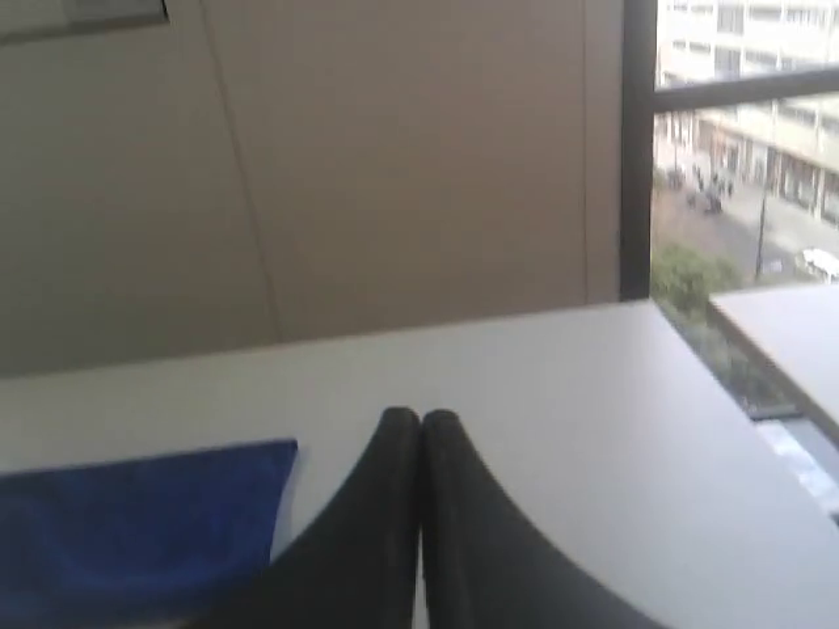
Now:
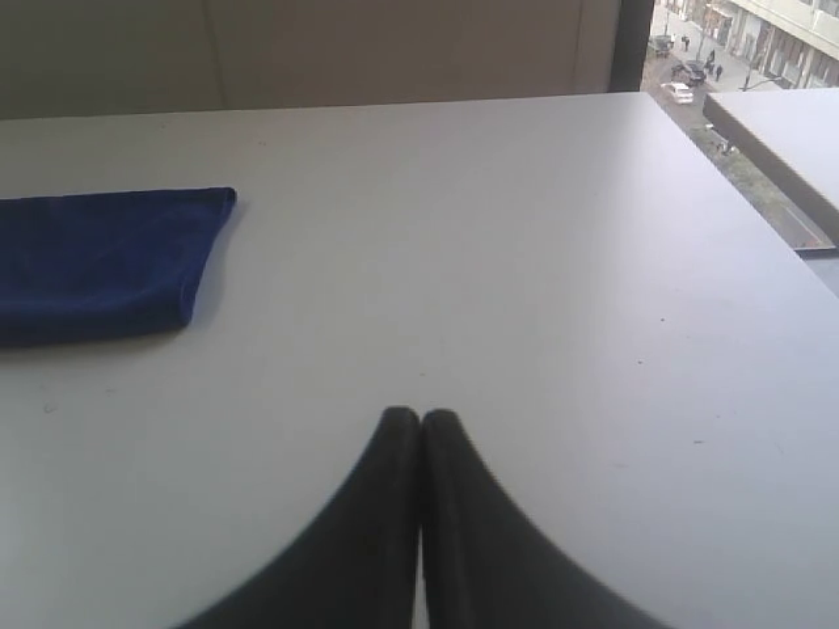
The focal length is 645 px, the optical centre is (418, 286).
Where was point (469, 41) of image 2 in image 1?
[487, 250]
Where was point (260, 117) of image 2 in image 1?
[312, 353]
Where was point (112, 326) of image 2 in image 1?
[203, 596]
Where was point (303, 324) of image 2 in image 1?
hidden
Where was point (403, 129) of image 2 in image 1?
[437, 356]
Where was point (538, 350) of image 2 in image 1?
hidden
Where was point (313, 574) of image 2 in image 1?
on the gripper
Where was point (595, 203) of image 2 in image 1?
[615, 428]
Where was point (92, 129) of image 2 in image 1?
[169, 378]
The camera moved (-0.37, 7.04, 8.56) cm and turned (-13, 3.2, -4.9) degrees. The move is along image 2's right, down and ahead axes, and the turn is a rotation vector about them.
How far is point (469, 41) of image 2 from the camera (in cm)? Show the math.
Same point in image 1: (487, 250)
Lens distortion: small
Corrected for the turn = (487, 250) rotated by (13, -3.2, 4.9) degrees = (462, 104)
Parallax in y = 104 - 41 = 63 px
Pixels from centre = 104 - 286 = -182 px
Depth = (focal length × move down - pixels from centre × move ahead) / parallax = (645 × 7.04 - (-182) × 8.56) / 63 = (4540.8 - (-1557.92)) / 63 = 6098.72 / 63 = 96.8 cm
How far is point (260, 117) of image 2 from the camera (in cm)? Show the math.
Same point in image 1: (312, 353)
Lens distortion: small
Corrected for the turn = (312, 353) rotated by (13, -3.2, 4.9) degrees = (275, 195)
Parallax in y = 195 - 117 = 78 px
Pixels from centre = 195 - 286 = -91 px
Depth = (focal length × move down - pixels from centre × move ahead) / parallax = (645 × 7.04 - (-91) × 8.56) / 78 = (4540.8 - (-778.96)) / 78 = 5319.76 / 78 = 68.2 cm
